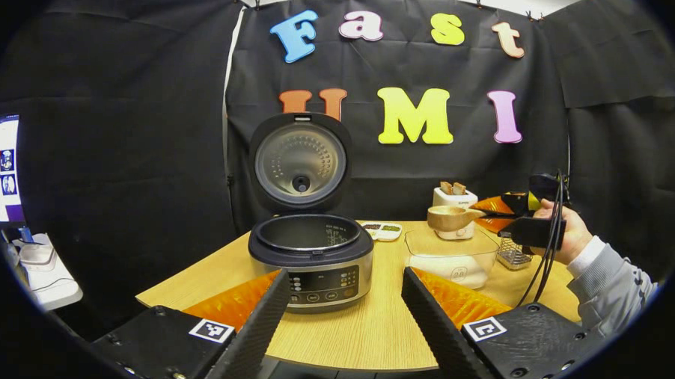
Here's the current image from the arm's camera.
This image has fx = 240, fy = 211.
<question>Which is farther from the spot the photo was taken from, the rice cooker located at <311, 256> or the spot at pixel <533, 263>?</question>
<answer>The spot at pixel <533, 263> is deeper.</answer>
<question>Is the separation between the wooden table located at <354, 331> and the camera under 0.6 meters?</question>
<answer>yep</answer>
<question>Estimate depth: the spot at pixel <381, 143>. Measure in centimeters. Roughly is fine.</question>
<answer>I'd estimate 97 centimeters.</answer>
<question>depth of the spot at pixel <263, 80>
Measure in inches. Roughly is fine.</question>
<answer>Roughly 39 inches.</answer>
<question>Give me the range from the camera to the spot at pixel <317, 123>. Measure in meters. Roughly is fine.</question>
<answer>I'd say 0.45 meters.</answer>
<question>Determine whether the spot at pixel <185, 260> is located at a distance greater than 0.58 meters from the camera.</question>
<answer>yep</answer>
